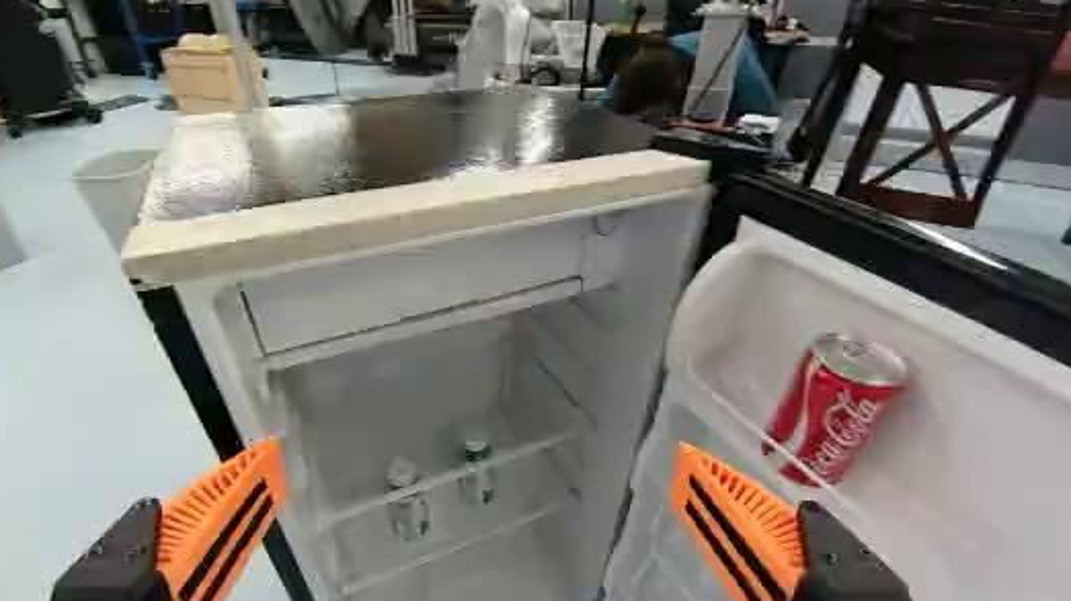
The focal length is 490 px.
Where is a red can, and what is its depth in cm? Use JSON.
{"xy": [838, 411], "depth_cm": 31.5}
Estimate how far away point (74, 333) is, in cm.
152.9
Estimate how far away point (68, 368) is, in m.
1.386
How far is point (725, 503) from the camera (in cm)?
14.7
